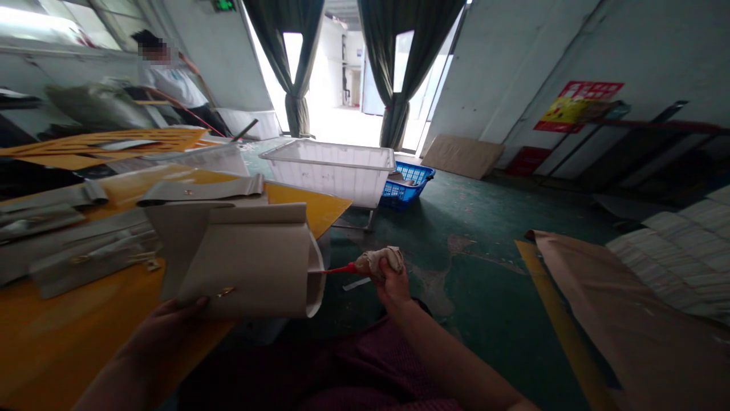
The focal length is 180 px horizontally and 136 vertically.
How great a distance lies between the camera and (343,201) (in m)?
0.718

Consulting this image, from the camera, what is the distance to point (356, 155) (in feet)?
4.428

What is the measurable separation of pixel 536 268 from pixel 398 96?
3382 mm

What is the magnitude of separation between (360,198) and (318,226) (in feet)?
1.859

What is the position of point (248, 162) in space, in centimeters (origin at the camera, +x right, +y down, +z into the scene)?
(-177.9, -88.8, 268.7)

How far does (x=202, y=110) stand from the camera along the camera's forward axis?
2734mm

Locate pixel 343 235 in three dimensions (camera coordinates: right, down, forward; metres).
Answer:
(-0.193, 0.285, 1.377)

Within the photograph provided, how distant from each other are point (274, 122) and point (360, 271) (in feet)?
17.043

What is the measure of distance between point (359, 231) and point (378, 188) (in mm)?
587

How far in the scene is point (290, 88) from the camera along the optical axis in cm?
330.1

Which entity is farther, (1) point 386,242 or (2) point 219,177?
(1) point 386,242

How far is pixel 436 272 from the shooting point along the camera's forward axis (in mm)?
1149

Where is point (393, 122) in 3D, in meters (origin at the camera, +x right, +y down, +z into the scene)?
(0.432, -1.981, 3.180)

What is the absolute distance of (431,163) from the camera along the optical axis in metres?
3.172

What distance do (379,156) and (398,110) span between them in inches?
94.37

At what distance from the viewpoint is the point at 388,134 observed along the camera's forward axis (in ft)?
11.081

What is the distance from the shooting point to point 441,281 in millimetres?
1092

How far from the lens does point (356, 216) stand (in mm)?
1590

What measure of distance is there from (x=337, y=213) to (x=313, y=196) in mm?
181
